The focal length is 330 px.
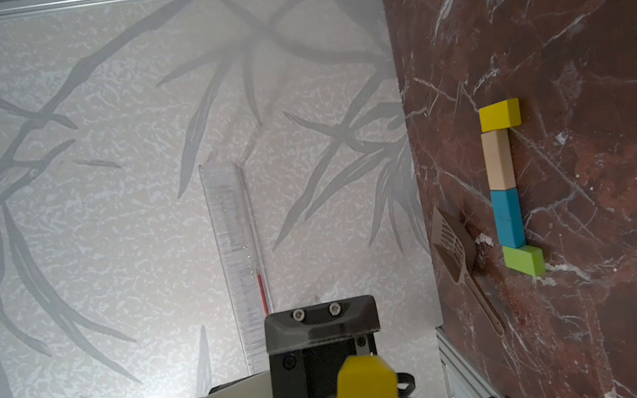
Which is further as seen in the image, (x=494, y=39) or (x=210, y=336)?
(x=210, y=336)

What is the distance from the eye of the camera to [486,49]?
0.34m

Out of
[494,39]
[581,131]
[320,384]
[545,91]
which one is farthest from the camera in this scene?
[494,39]

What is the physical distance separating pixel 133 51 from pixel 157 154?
0.554 ft

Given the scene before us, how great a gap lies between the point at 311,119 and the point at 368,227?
0.23 metres

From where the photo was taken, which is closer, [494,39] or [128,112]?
[494,39]

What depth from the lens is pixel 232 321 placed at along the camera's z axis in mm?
687

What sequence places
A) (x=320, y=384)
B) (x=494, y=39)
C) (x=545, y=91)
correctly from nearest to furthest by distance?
(x=320, y=384) < (x=545, y=91) < (x=494, y=39)

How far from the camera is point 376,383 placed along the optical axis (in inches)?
3.19

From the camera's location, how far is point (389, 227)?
689 mm

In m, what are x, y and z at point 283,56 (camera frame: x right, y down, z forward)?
(-0.061, -0.251, 0.663)

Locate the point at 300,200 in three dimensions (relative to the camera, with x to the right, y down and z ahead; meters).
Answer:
(-0.032, 0.005, 0.680)

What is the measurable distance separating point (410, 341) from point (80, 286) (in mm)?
654

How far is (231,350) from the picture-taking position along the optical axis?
68.9 cm

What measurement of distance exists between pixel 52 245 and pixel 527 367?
0.80 meters

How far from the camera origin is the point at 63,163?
2.163 ft

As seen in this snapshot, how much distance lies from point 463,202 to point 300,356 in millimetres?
353

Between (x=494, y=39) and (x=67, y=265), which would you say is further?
(x=67, y=265)

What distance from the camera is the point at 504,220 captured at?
1.104ft

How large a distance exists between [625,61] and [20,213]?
33.81 inches

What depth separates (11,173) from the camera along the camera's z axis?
2.157 ft

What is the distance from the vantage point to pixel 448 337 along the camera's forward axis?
0.63 metres

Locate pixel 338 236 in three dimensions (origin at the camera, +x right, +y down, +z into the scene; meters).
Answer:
(0.046, 0.075, 0.687)
